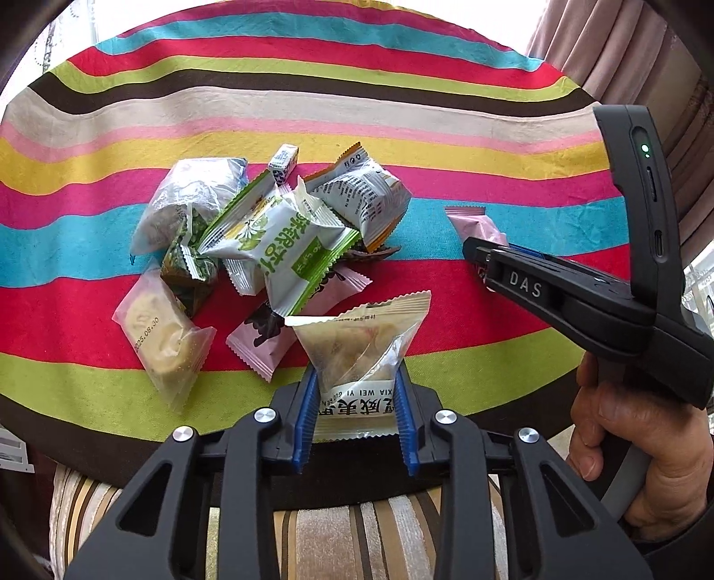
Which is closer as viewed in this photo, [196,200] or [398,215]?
[196,200]

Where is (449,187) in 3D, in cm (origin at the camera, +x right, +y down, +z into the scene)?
(8.8, -10.5, 24.0)

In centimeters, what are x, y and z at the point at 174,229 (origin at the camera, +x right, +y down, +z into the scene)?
(-11.1, -4.0, 13.6)

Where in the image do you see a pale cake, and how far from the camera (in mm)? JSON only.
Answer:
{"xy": [163, 343], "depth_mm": 118}

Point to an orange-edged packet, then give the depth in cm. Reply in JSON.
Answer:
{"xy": [366, 200], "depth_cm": 15.2}

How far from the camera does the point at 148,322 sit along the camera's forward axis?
122 mm

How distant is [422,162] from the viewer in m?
0.248

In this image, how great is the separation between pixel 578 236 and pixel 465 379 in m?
0.245

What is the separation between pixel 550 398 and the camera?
6.38 inches

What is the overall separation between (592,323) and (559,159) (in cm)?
34.5

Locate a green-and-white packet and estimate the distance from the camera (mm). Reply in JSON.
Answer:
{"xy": [280, 249], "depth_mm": 123}

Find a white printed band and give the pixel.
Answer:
(359,402)

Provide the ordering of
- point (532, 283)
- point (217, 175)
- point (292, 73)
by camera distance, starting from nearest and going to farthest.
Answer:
1. point (532, 283)
2. point (217, 175)
3. point (292, 73)

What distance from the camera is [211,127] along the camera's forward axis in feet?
0.678

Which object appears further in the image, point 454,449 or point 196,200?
point 196,200

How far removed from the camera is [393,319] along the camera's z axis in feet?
0.386

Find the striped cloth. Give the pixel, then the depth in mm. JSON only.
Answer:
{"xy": [401, 111], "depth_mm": 277}

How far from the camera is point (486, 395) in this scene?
0.513 ft

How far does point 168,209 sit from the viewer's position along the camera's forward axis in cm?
13.1

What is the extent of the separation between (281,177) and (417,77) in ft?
0.989

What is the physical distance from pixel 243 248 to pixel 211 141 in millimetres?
174

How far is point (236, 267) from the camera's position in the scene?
0.154 meters
